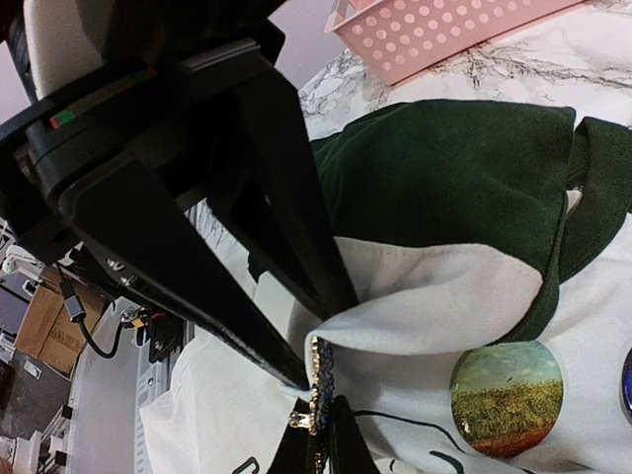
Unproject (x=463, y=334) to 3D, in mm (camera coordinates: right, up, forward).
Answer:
(39, -26, 82)

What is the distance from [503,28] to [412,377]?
292 millimetres

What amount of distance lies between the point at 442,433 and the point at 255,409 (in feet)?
0.451

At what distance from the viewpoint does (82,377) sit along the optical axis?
0.582 m

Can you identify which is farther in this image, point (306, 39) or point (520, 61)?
point (306, 39)

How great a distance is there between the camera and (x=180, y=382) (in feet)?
0.912

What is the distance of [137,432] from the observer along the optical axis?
0.315 meters

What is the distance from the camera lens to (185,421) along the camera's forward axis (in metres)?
0.252

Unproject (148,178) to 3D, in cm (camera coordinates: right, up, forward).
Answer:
(-3.6, 1.2, 6.6)

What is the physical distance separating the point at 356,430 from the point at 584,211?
13.5cm

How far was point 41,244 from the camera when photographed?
85 mm

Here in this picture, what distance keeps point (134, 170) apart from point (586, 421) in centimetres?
16.1

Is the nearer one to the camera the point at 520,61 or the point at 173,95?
the point at 173,95

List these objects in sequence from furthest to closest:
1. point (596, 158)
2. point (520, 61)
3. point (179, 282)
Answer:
point (520, 61)
point (596, 158)
point (179, 282)

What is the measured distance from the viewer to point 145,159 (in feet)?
0.250

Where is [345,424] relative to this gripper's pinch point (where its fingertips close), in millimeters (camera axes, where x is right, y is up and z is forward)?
(6, 6, -19)

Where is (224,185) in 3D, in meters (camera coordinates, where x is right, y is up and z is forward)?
(-0.031, 0.017, 0.110)

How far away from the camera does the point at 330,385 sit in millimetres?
87

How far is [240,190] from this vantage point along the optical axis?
0.104m

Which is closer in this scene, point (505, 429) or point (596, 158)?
point (505, 429)

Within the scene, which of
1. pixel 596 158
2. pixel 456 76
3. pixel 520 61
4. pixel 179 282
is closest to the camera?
pixel 179 282

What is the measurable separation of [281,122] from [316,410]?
7.5cm

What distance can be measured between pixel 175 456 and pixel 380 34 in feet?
1.360

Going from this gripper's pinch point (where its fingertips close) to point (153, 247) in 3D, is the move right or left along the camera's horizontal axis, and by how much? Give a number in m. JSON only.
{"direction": "left", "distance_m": 0.036}

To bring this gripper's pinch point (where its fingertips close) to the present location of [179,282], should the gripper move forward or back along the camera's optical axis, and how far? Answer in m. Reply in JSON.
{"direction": "back", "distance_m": 0.023}

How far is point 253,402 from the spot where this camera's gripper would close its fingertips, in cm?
13.4

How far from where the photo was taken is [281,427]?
7.04 inches
